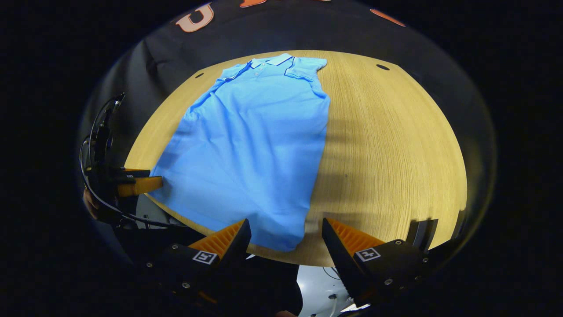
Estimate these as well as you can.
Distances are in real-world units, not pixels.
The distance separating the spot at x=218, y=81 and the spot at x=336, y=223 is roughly 45.2 centimeters.
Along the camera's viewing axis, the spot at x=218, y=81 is 31.2 centimeters out.
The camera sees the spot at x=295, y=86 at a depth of 25.5 centimeters.
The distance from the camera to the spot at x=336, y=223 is 12.1 centimeters.
